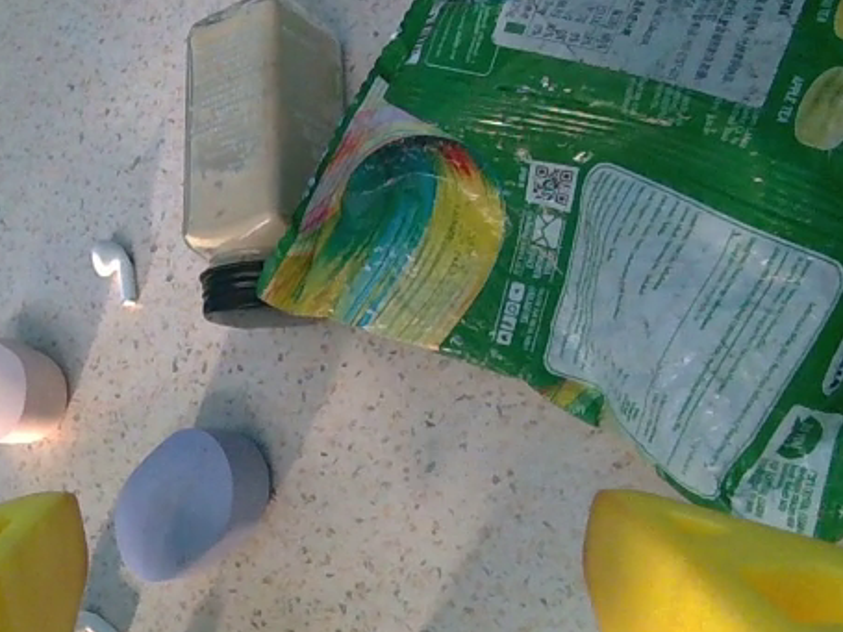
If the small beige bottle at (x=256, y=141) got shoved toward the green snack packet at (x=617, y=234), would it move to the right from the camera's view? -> yes
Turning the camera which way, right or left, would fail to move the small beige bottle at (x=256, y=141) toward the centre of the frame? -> right
